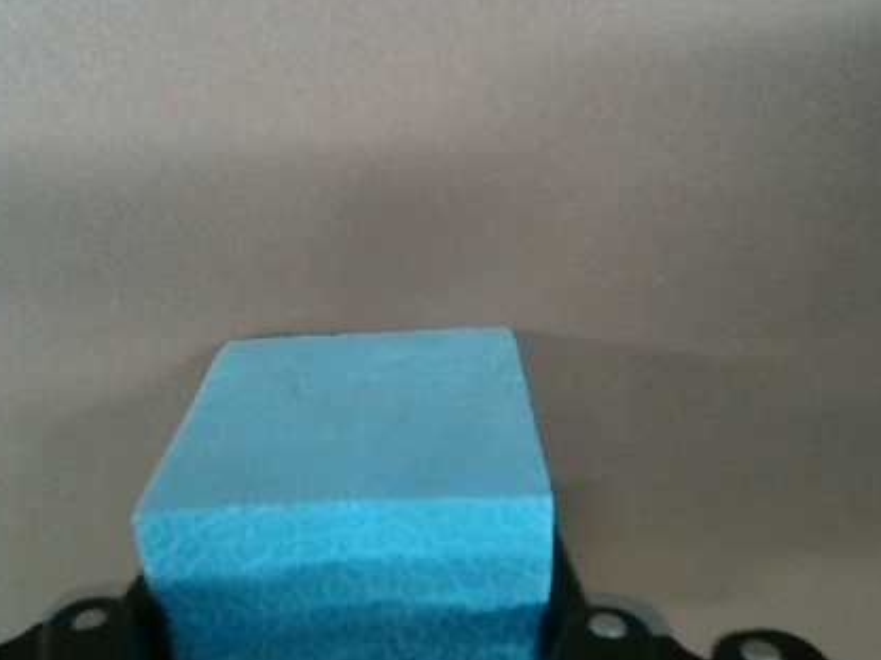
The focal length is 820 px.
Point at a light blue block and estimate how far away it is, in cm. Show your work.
Location: (342, 523)
Edges: (142, 558), (552, 540)
Size in the image = sqrt((552 - 142)^2 + (558 - 540)^2) = 410 px
True size: about 6.0 cm
Depth = focal length * true size / size in the image = 820 * 6.0 / 410 = 12.0 cm
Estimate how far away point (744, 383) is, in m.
0.164
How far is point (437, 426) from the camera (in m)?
0.134
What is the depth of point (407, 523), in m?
0.118
